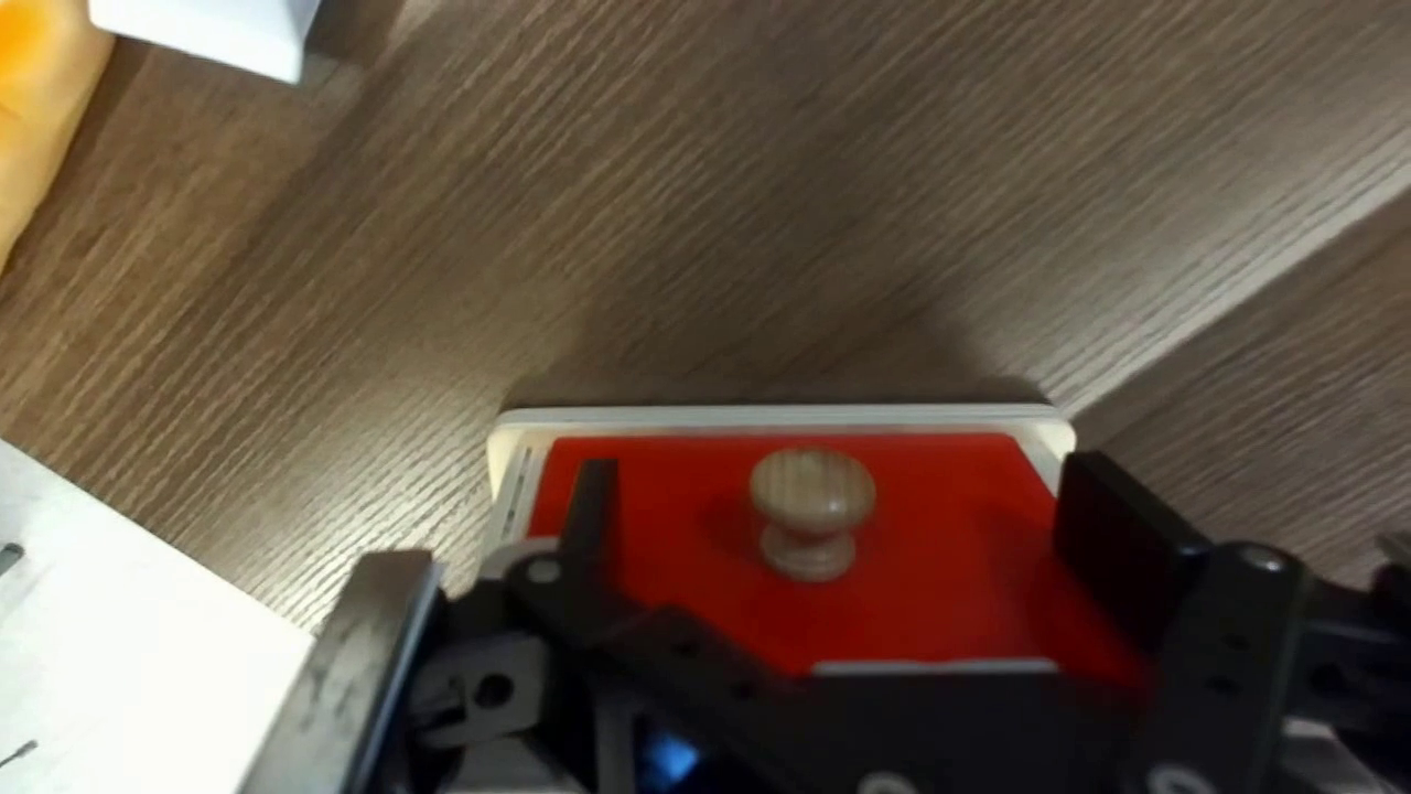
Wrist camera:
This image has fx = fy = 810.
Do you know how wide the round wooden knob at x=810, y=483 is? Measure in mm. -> 21
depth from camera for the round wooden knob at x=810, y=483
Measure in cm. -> 15.4
